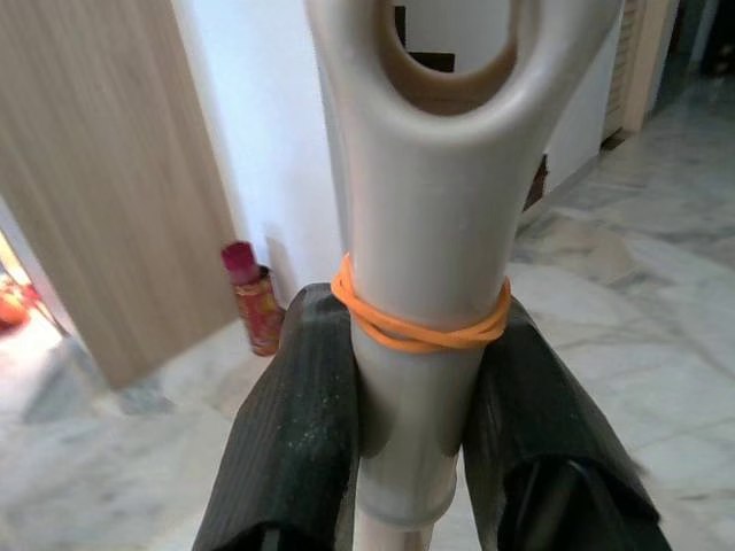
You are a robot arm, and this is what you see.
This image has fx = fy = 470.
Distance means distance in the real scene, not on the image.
<question>Please compute the straight-line distance between the spot at pixel x=397, y=411 and the spot at pixel x=337, y=330.</question>
<answer>0.015 m</answer>
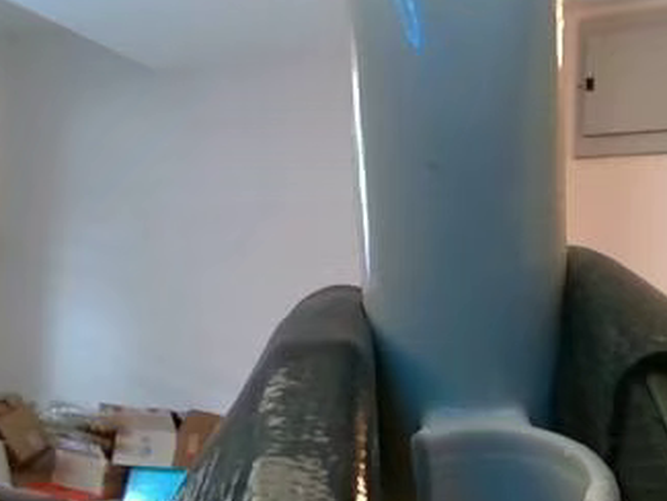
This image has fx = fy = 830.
<question>Please compute the straight-line distance between the pale handle @ x=456, y=134 and the spot at pixel x=417, y=479.</question>
<answer>0.032 m</answer>
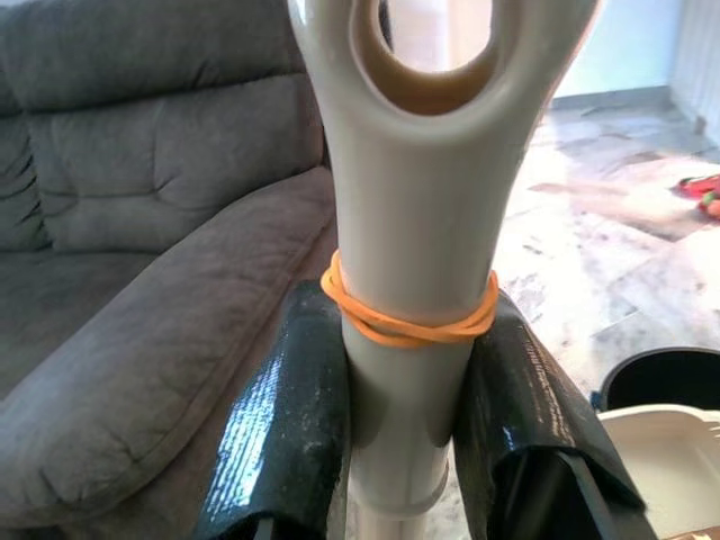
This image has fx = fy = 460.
<question>Please compute the straight-line distance between the spot at pixel x=702, y=298 and the spot at pixel x=169, y=336.</question>
<answer>1.282 m</answer>
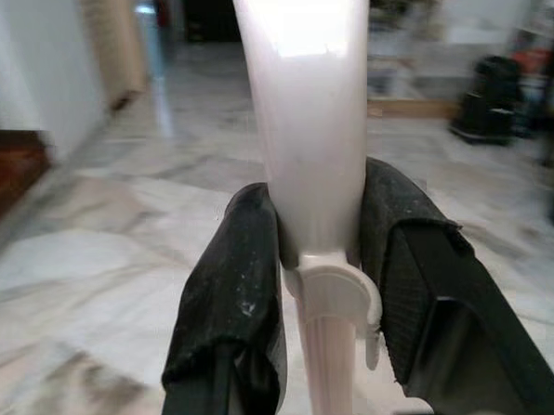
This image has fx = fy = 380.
<question>Please compute the straight-line distance between the spot at pixel x=315, y=400 and the white dustpan handle @ x=306, y=122.</question>
<answer>0.105 m</answer>
